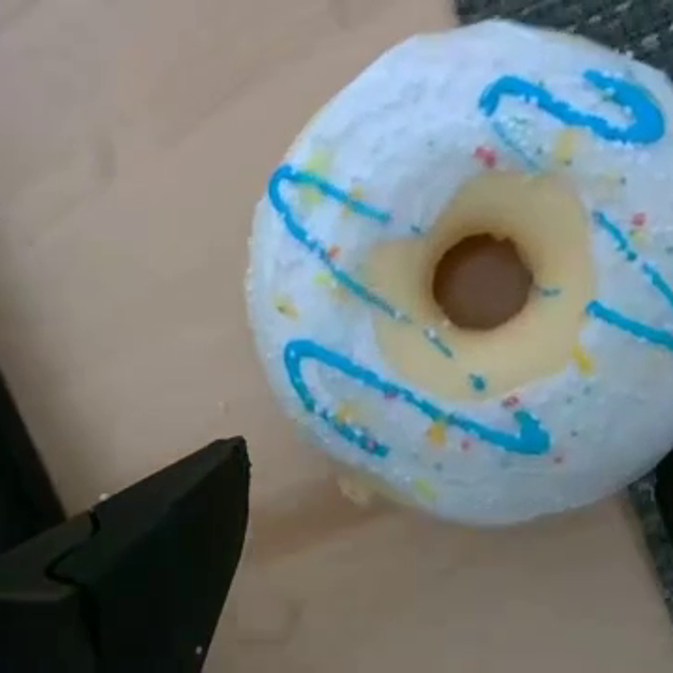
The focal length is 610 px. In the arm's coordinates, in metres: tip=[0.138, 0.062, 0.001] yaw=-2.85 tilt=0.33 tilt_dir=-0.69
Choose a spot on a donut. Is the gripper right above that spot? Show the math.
Donut: at (513, 156)
Spot straight below the gripper: (456, 428)
Gap right in the picture ≈ 0.011 m
Gap up in the picture ≈ 0.050 m
Picture right, in the arm's axes = (cos(yaw), sin(yaw)) = (cos(-2.85), sin(-2.85)) = (-0.958, -0.287)
Picture up, in the arm's axes = (-sin(yaw), cos(yaw)) = (0.287, -0.958)
Move = gap right × picture right + gap up × picture up = 0.011 × (-0.958, -0.287) + 0.050 × (0.287, -0.958) = (0.004, -0.051) m
Target = tip + move = (0.138, 0.062) + (0.004, -0.051) = (0.142, 0.011) m
Distance to move = √(0.004² + (-0.051)²) = 0.051 m
Lined up (within 0.02 m)? 0.051 ≥ 0.02, so no
